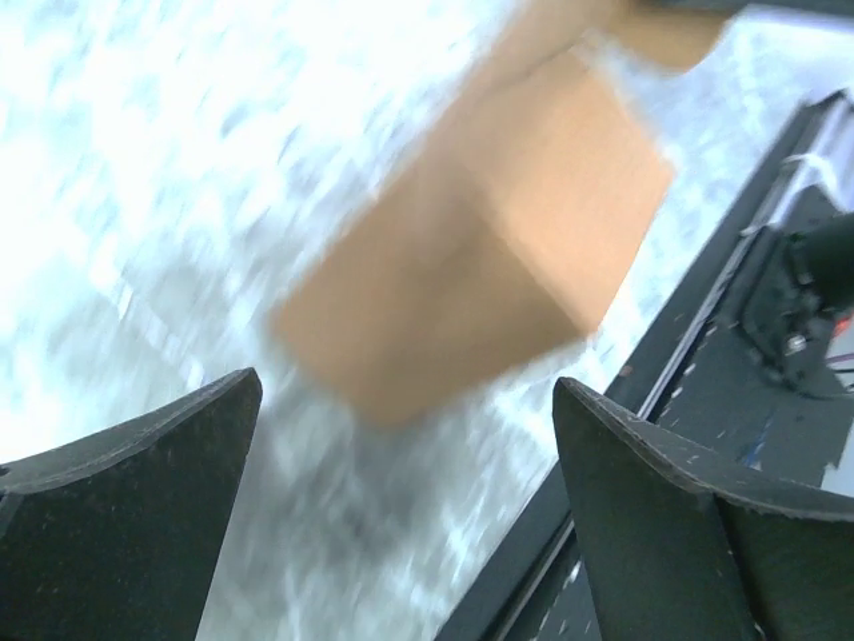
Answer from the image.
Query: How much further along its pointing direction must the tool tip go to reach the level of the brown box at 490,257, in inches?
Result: About 0.6 inches.
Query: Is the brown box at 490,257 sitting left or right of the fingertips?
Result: Right.
